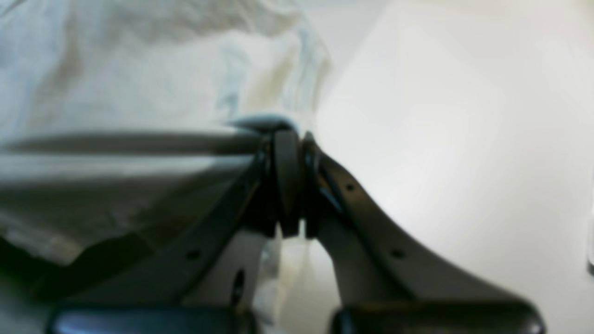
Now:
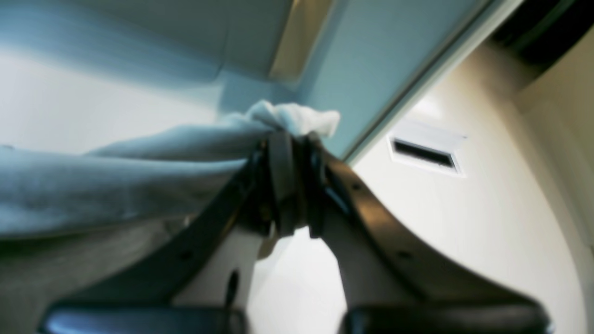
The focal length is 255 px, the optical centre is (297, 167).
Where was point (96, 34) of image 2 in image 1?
out of view
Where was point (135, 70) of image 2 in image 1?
out of view
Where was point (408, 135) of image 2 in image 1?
out of view
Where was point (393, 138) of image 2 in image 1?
out of view
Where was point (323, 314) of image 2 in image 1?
[427, 84]
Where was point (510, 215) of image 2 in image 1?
out of view
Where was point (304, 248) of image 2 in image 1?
[400, 29]
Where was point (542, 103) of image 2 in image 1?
out of view
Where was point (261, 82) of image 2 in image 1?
out of view
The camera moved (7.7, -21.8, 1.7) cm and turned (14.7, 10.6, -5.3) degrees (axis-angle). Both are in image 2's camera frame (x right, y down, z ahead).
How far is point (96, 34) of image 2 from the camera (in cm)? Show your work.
Same point in image 1: out of view, so can't triangulate
Depth ≈ 46.1 cm
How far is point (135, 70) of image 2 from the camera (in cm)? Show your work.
Same point in image 1: out of view, so can't triangulate
Depth ≈ 45.8 cm
